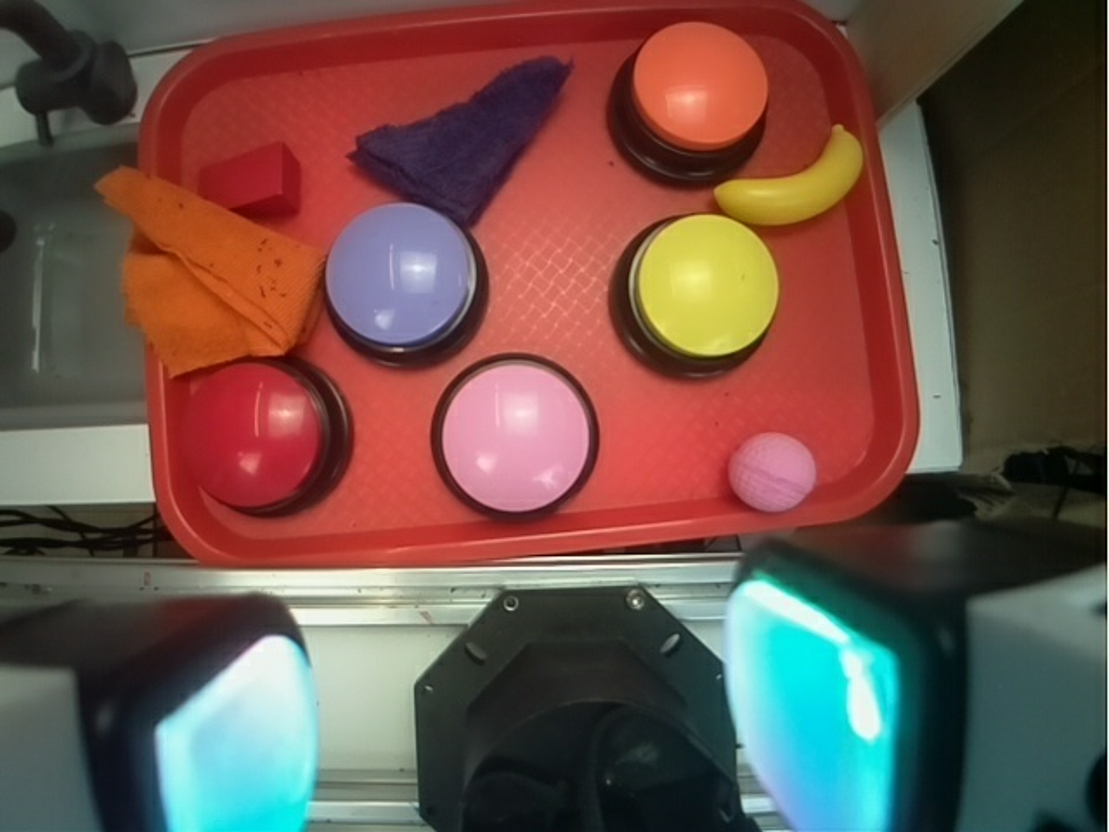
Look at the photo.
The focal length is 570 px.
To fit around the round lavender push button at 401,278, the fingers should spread 7.6 cm.
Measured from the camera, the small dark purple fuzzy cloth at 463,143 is 29.9 cm away.
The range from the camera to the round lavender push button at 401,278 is 27.9 cm.
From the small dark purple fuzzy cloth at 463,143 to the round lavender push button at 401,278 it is 8.5 cm.
